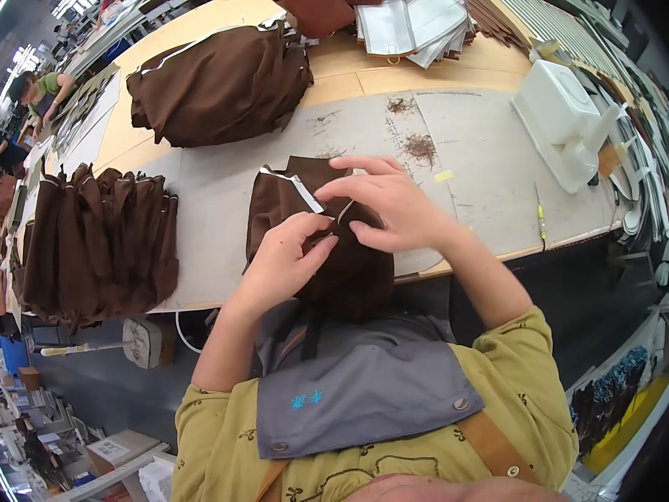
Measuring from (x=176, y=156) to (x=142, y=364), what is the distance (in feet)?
3.69

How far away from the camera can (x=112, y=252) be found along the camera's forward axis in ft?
0.91

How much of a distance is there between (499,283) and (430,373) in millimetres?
144

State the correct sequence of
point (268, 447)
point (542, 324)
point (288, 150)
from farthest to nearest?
point (288, 150) → point (542, 324) → point (268, 447)

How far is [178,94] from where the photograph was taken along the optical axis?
0.34 meters

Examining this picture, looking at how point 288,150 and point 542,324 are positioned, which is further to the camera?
point 288,150

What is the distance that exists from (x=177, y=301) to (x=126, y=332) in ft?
3.33

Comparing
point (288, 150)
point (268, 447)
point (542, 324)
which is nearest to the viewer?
point (268, 447)

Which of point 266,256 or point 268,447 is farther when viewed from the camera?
point 266,256

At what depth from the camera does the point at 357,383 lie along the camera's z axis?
0.24m

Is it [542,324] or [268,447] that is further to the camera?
[542,324]

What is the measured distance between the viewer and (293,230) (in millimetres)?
272

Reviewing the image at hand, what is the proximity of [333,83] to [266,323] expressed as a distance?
545 mm

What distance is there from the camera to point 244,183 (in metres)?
0.46

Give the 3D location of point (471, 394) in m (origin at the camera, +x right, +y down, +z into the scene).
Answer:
(0.141, 0.143, 0.203)

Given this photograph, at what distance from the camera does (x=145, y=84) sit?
32.3 centimetres

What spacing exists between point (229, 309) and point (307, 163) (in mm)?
291

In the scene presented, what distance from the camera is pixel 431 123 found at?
0.44 m

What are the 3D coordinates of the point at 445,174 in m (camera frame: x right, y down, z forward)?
(0.200, -0.135, 0.417)

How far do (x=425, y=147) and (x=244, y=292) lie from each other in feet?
1.29

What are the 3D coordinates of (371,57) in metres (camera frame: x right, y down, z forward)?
(0.096, -0.436, 0.462)

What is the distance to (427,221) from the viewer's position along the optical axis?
0.26 meters

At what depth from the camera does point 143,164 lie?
0.49 m
